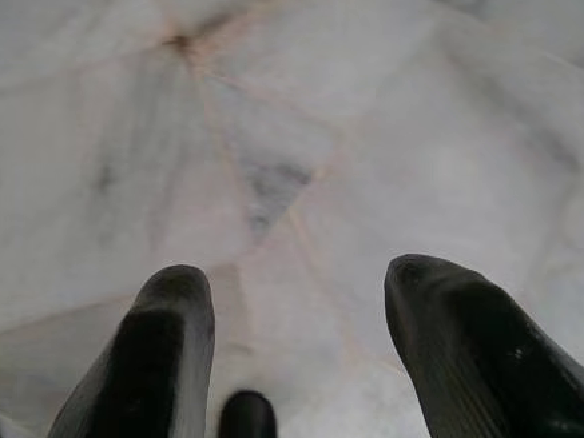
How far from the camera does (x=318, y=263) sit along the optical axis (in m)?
0.676

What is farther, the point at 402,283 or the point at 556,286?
the point at 556,286

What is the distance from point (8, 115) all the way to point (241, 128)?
33.9cm

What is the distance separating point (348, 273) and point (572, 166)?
13.04 inches

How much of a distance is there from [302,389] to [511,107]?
47.0 cm

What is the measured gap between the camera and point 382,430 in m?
0.634

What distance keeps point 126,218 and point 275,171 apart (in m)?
0.202

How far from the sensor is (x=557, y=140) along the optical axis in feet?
2.458

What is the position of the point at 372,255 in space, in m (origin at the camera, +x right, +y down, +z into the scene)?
(0.098, 0.046, 0.681)

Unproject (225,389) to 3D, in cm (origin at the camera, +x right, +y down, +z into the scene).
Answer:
(-8.1, 20.5, 64.0)

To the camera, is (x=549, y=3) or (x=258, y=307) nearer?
(x=258, y=307)

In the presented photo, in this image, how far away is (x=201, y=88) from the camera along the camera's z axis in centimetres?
72.2

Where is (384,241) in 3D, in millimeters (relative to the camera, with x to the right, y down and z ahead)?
(114, 28, 686)

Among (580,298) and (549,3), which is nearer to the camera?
(580,298)

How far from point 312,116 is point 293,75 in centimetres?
6.5

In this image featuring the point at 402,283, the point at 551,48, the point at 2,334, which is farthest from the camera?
the point at 551,48

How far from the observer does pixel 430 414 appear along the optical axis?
92 mm

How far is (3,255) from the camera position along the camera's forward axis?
667 millimetres

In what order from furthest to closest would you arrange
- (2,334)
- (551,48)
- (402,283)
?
(551,48), (2,334), (402,283)

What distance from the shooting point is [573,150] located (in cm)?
74.6

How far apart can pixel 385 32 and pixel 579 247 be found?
1.241 ft

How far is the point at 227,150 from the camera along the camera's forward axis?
703 mm

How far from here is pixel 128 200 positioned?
27.01 inches
